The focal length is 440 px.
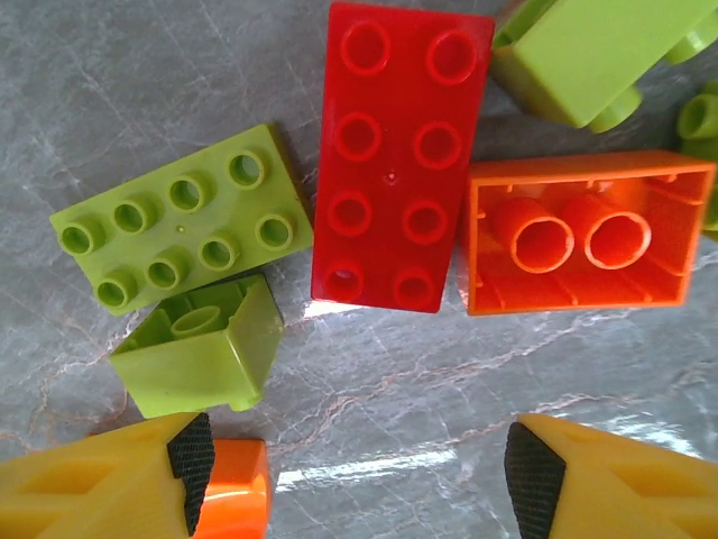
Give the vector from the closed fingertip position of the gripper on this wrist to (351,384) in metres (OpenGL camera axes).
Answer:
(-0.002, -0.001, -0.046)

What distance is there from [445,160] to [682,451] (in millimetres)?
133

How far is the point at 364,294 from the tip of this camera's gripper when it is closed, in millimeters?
31

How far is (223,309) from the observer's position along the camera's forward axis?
125 mm

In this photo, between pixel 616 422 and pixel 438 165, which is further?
pixel 616 422

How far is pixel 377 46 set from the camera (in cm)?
8.4

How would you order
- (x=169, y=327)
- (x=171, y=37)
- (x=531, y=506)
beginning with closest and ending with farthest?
(x=531, y=506)
(x=171, y=37)
(x=169, y=327)

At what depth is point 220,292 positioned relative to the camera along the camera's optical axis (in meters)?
0.126

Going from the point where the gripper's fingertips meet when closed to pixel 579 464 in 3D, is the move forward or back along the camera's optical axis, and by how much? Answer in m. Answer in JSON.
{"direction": "back", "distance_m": 0.026}

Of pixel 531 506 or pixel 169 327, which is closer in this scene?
pixel 531 506

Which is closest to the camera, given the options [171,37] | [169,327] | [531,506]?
[531,506]

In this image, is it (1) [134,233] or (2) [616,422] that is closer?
(1) [134,233]

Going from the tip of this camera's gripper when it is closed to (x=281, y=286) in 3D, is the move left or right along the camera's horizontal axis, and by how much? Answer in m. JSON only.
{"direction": "left", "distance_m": 0.022}

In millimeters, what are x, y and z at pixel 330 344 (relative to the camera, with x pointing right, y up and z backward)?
(-7, -22, -134)

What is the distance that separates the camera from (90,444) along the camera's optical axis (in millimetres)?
74

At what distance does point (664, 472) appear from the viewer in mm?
68

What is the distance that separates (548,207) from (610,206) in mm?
13

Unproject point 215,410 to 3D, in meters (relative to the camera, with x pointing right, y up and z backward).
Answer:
(-0.046, -0.047, -0.147)

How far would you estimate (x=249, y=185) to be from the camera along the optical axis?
0.101 metres

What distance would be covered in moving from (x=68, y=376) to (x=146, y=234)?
0.068 metres

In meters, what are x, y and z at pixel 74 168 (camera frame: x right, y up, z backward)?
(-0.074, 0.027, -0.117)

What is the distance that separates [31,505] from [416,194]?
0.265ft

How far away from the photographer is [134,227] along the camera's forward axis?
0.111m

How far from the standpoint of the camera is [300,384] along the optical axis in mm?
141

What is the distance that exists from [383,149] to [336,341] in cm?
6.4

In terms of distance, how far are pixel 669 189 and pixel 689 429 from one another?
0.092m

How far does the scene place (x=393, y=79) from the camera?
0.085 metres
